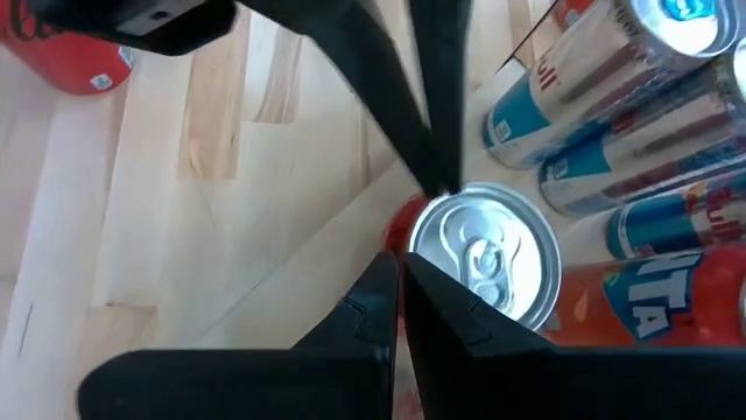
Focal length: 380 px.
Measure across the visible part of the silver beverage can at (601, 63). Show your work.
Physical span ≈ 5.0 cm
Edge pixels: (576, 23), (630, 108)
Span in pixels = √((630 - 576)² + (108 - 23)²) = 101 px
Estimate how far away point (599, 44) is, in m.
0.167
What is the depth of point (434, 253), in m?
0.122
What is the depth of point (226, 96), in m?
0.303
